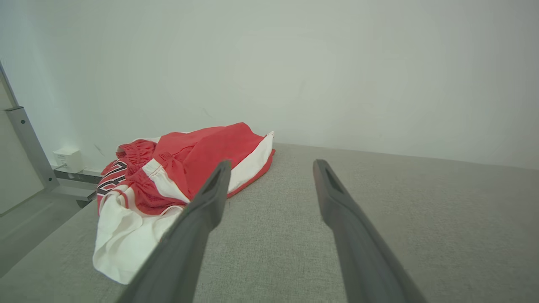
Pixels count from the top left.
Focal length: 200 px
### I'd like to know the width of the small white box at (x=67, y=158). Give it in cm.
My estimate is 10 centimetres.

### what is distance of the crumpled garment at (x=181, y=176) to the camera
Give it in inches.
The camera is 10 inches from the crumpled garment at (x=181, y=176).

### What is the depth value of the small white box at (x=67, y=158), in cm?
About 78 centimetres from the camera.

